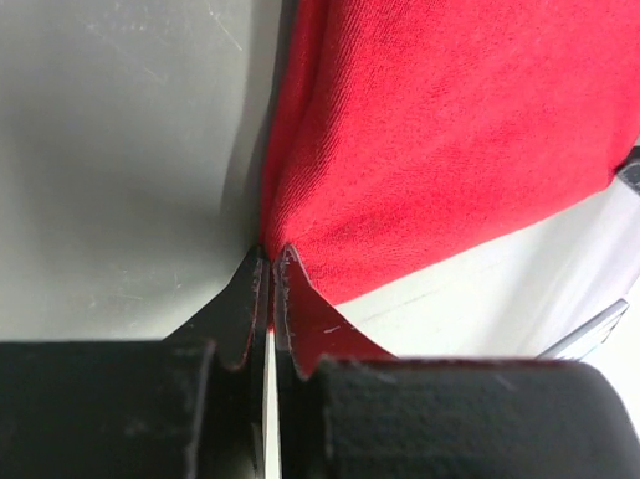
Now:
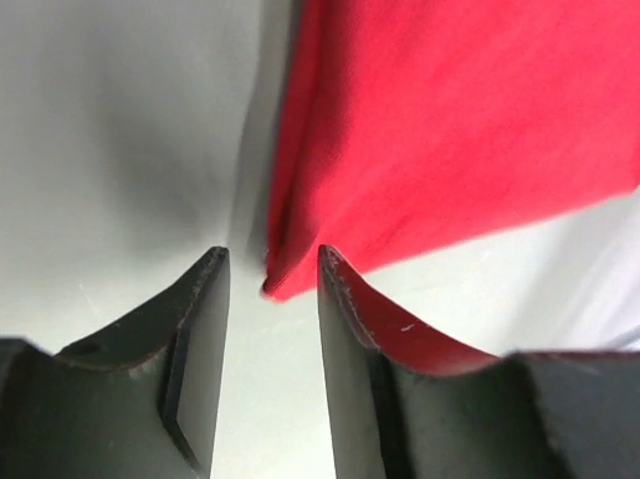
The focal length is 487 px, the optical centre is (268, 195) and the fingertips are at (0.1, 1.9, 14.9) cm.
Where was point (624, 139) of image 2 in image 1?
[604, 139]
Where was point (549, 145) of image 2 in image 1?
[538, 152]
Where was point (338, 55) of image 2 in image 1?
[332, 66]
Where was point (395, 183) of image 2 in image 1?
[387, 198]
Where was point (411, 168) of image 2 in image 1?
[404, 182]
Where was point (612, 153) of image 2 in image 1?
[592, 154]
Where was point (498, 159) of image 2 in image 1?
[490, 169]
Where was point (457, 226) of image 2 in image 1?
[453, 237]
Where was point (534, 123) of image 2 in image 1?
[525, 131]
